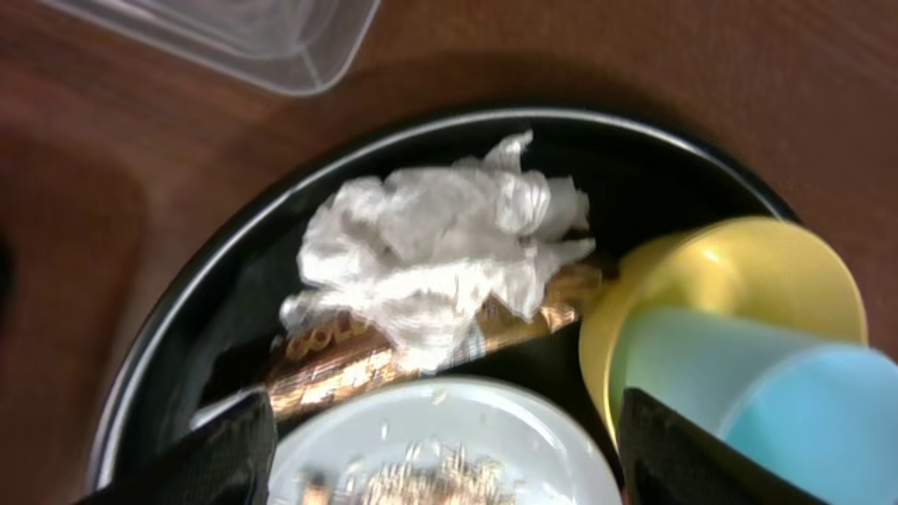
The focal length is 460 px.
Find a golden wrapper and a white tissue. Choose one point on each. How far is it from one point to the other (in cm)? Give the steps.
Golden wrapper: at (334, 359), depth ≈ 17.7 cm
White tissue: at (423, 244), depth ≈ 16.2 cm
Gap across the image ≈ 5.7 cm
Depth gap = 17.7 - 16.2 = 1.5 cm
Straight-line distance = √(gap across the image² + depth gap²) = √(5.7² + 1.5²) = 5.9 cm
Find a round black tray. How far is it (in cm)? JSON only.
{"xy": [665, 187], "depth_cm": 21.4}
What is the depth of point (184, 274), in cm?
16.5
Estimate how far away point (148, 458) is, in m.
0.181
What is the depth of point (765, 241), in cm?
18.7
